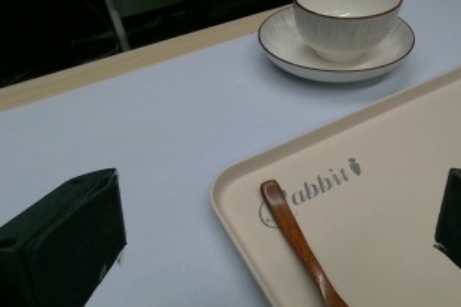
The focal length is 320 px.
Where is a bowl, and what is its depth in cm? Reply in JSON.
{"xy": [344, 26], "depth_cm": 31.9}
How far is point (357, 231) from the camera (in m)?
0.234
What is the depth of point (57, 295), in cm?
6.3
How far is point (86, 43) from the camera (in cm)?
172.2
